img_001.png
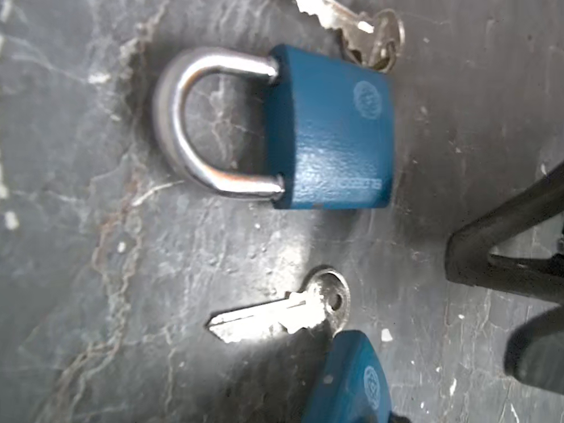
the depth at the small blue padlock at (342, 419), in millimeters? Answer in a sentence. The depth is 80 mm.
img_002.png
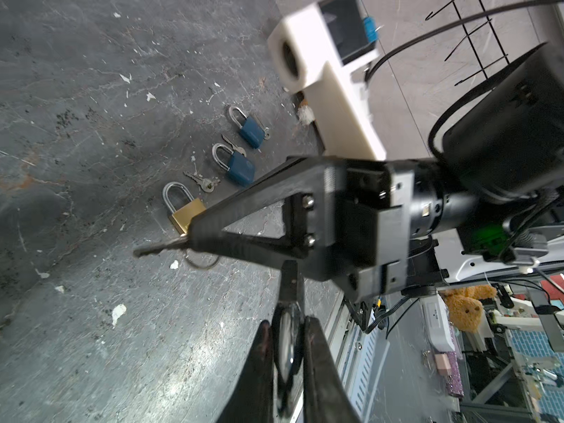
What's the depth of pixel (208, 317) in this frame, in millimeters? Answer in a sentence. It's 231 mm away.
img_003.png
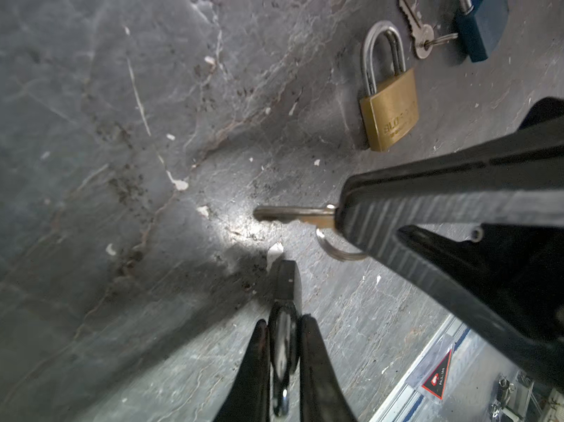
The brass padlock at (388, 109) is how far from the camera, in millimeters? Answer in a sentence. The camera is 113 mm from the brass padlock at (388, 109).
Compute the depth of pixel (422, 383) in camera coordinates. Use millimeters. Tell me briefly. Approximately 235 mm.
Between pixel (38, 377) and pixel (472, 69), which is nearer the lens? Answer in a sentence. It's pixel (38, 377).
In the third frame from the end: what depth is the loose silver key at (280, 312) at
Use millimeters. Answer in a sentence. I'd estimate 102 mm.
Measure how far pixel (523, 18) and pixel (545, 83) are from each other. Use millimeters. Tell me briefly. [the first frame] Around 35 mm, point to point.
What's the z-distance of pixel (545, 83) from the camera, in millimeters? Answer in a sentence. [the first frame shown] It's about 190 mm away.
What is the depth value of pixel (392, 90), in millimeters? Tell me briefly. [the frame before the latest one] Maybe 608 mm.
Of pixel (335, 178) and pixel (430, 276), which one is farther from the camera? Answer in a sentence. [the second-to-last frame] Pixel (430, 276) is the farther one.
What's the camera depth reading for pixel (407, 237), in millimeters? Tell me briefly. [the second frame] Roughly 116 mm from the viewpoint.
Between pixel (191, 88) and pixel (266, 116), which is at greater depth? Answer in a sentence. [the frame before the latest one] Pixel (266, 116) is more distant.
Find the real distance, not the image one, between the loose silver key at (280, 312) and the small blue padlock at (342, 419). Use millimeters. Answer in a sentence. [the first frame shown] The distance is about 31 mm.
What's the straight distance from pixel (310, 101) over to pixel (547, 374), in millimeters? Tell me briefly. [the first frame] Around 85 mm, point to point.
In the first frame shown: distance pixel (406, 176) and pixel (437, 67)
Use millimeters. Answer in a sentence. They're about 43 mm apart.
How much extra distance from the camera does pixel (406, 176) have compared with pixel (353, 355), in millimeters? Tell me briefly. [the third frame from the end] 34 mm.
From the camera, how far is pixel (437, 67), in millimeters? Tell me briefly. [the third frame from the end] Roughly 140 mm from the viewpoint.
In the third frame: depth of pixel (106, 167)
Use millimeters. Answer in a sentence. The depth is 71 mm.
